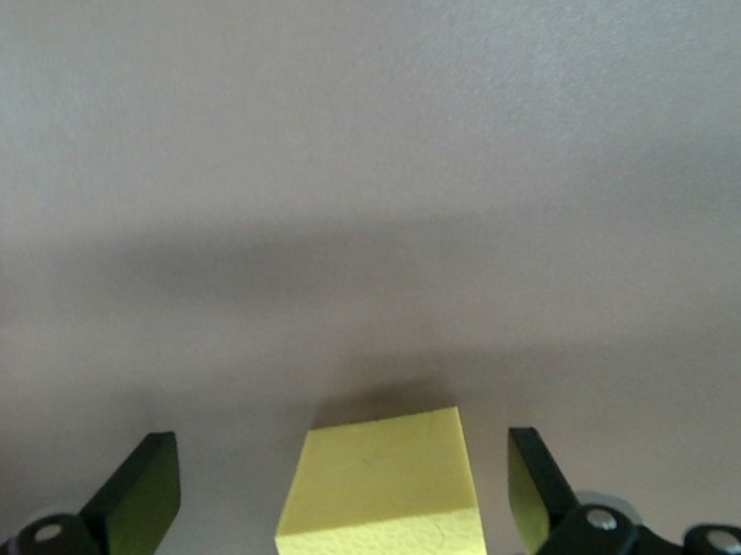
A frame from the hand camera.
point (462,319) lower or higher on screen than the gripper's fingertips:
higher
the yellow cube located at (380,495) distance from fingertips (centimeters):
2.7
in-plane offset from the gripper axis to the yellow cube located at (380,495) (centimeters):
right: 1.1 and down: 2.3
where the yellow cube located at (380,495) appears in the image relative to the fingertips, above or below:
below
